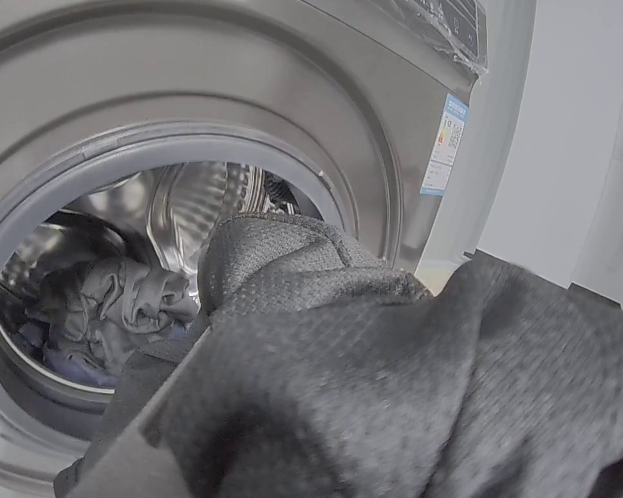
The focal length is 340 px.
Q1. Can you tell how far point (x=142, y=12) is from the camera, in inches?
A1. 4.8 inches

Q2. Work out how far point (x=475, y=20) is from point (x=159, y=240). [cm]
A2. 53.3 centimetres

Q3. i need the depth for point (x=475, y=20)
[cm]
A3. 30.7 centimetres

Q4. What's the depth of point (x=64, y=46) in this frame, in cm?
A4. 10.8 centimetres

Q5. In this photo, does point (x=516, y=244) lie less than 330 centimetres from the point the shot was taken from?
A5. Yes

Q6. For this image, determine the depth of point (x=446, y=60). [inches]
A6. 11.5 inches

